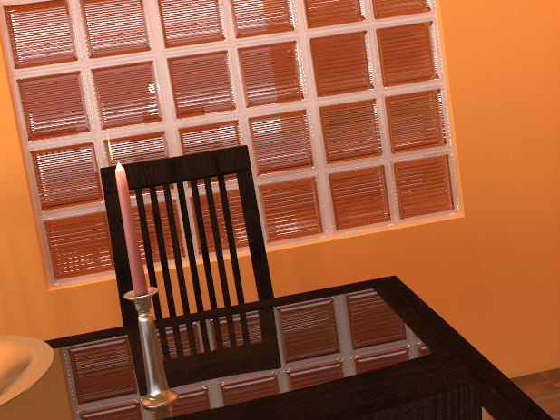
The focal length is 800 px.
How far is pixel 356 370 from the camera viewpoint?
0.97 metres

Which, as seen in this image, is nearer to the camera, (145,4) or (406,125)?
(145,4)

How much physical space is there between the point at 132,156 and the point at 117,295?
1.15ft

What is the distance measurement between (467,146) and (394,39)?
34 centimetres

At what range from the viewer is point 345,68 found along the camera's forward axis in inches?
80.3

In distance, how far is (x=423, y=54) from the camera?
2.07 metres

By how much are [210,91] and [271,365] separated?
110 centimetres

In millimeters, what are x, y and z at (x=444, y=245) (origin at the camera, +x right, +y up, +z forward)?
(437, -94, 2140)

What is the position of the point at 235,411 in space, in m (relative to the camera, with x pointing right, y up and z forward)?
(-0.02, -0.09, 0.38)

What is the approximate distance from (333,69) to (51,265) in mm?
859

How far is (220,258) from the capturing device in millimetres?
1537

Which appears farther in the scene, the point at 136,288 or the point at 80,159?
the point at 80,159

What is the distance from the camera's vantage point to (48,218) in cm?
200

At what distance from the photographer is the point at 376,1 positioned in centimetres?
202

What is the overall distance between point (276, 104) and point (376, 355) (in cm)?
112

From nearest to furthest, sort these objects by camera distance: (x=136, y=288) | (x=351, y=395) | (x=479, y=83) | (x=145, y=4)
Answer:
1. (x=351, y=395)
2. (x=136, y=288)
3. (x=145, y=4)
4. (x=479, y=83)

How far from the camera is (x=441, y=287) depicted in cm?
216

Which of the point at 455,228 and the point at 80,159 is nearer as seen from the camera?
the point at 80,159

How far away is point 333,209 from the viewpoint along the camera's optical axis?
6.87ft

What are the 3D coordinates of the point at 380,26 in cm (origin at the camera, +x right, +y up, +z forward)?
(26, 47, 203)

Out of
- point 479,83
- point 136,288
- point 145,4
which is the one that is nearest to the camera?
point 136,288

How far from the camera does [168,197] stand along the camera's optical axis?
153 centimetres

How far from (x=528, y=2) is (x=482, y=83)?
0.25 metres
